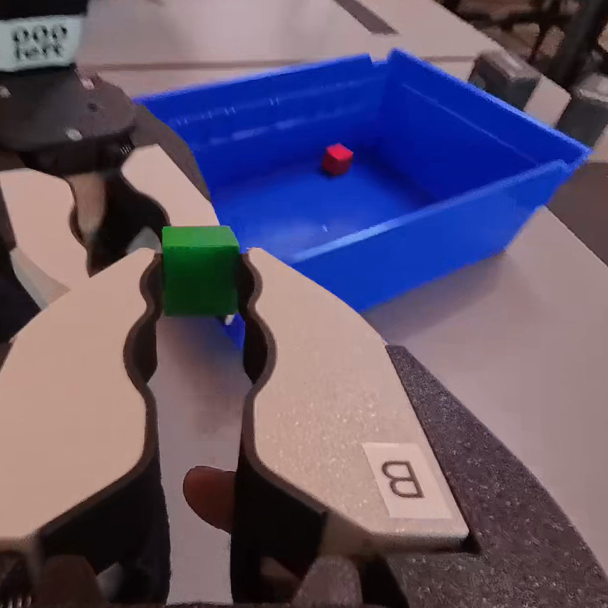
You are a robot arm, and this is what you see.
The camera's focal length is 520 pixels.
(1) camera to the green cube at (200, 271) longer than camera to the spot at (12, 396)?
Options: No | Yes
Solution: Yes
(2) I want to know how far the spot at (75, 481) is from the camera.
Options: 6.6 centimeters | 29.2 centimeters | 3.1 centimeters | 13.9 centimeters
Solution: 6.6 centimeters
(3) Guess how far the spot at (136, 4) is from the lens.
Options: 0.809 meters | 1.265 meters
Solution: 0.809 meters
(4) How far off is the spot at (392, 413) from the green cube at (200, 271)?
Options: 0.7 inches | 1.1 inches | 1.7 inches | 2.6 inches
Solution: 2.6 inches
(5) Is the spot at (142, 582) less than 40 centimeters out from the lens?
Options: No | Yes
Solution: Yes
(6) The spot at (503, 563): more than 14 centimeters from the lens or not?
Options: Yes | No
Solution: No
